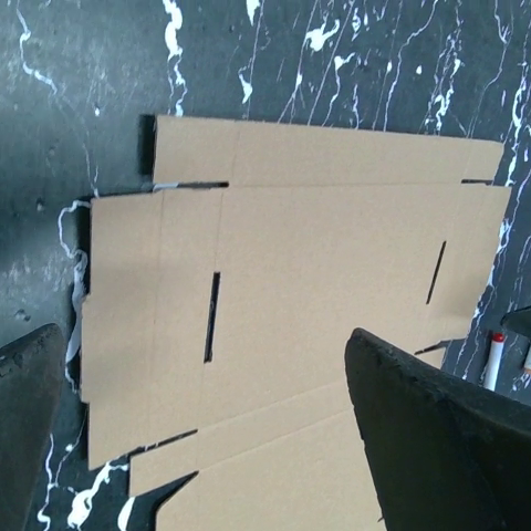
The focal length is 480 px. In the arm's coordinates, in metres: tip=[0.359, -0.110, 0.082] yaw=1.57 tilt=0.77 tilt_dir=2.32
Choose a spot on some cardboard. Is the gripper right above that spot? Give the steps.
Cardboard: pixel (341, 242)
Where the gripper would land: (118, 267)
Error right in the picture ≈ 0.137 m
Error up in the picture ≈ -0.016 m, ignoring height (the point only appears above the landing spot because of the viewpoint)
Picture right, in the arm's axes = (cos(yaw), sin(yaw)) = (cos(1.57), sin(1.57)) = (0.001, 1.000)
Picture up, in the arm's axes = (-sin(yaw), cos(yaw)) = (-1.000, 0.001)
Move = error right * picture right + error up * picture up = 0.137 * (0.001, 1.000) + (-0.016) * (-1.000, 0.001) = (0.016, 0.137) m
New position = tip + move = (0.359, -0.110) + (0.016, 0.137) = (0.375, 0.027) m
Distance to move = sqrt(0.016^2 + 0.137^2) = 0.138 m
Lined up (within 0.02 m)? 0.138 >= 0.02, so no
